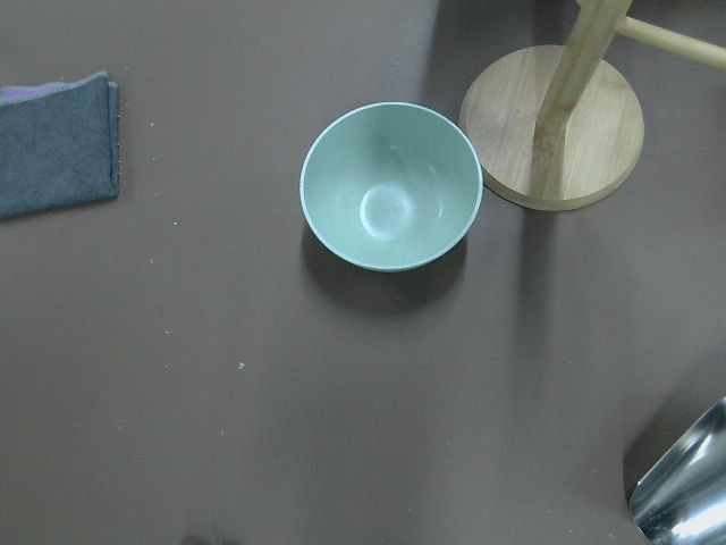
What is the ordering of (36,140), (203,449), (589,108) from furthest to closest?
(36,140) > (589,108) > (203,449)

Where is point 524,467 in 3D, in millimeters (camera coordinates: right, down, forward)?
(116, 142, 377)

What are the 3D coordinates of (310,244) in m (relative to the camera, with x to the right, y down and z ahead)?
(-0.044, -0.022, 0.434)

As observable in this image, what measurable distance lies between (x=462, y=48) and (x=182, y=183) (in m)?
0.28

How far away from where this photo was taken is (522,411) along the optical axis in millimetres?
388

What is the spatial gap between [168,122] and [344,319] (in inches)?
9.67

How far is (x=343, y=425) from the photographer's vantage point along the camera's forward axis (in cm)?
39.5

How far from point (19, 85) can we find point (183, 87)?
0.16 m

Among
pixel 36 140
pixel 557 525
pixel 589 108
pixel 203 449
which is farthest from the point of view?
pixel 36 140

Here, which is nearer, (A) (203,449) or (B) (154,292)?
(A) (203,449)

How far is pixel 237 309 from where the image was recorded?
16.73 inches

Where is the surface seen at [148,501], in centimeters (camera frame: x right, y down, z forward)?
(-16.1, 17.3, 39.1)

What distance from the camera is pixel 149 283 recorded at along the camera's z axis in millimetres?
437

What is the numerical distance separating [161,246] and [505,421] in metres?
0.31

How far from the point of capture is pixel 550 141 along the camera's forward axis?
427 mm

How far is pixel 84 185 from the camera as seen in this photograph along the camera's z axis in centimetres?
45.5

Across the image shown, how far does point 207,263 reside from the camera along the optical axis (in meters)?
0.44

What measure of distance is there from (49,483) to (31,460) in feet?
0.08

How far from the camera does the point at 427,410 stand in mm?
393

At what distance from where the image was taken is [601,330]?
0.40m

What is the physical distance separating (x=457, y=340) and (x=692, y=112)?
0.913 ft

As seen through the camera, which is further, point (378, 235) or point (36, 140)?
point (36, 140)

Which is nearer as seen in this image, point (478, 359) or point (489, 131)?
point (478, 359)
